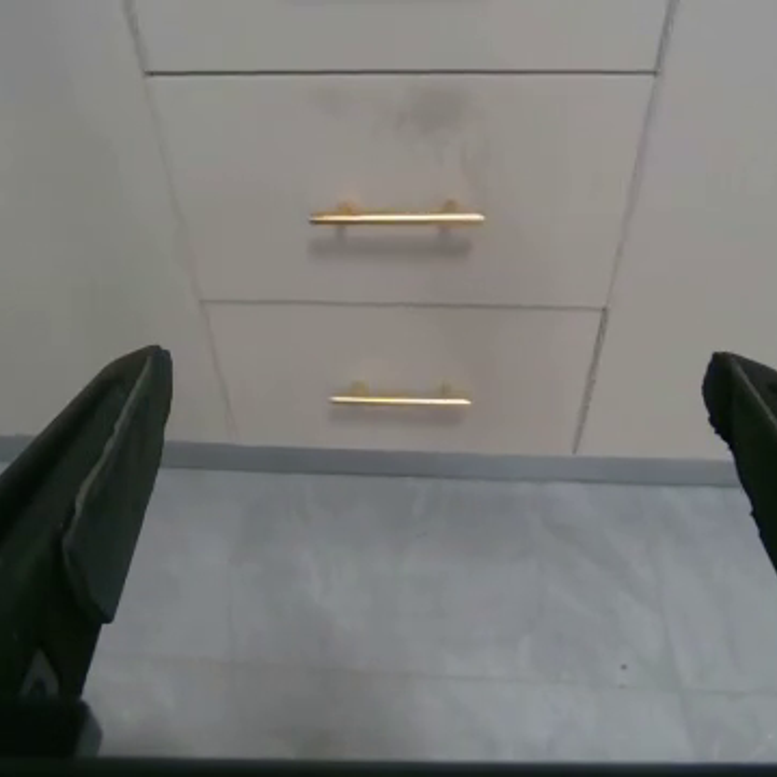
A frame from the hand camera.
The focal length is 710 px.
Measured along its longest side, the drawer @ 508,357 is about 417 millimeters.
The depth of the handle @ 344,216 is 655 millimeters.
